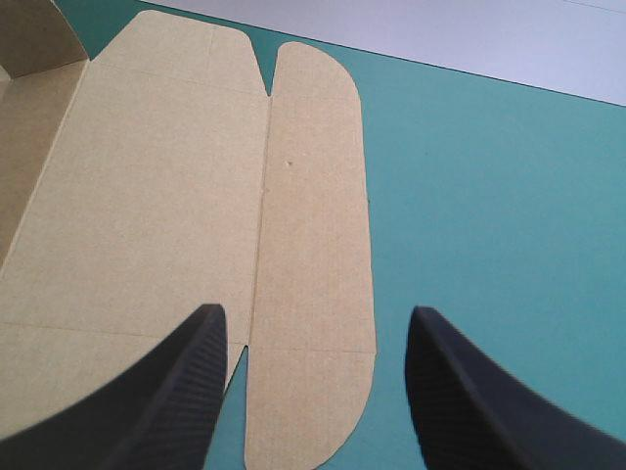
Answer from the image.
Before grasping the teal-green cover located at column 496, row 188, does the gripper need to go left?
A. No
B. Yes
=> A.
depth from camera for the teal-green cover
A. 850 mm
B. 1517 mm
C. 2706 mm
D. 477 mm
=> D.
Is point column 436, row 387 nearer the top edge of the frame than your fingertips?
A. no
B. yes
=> A.
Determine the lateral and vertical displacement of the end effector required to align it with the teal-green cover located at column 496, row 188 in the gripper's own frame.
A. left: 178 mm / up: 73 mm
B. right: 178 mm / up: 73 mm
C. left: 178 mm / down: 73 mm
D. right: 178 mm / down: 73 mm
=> D.
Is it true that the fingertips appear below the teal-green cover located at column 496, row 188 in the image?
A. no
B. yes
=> B.
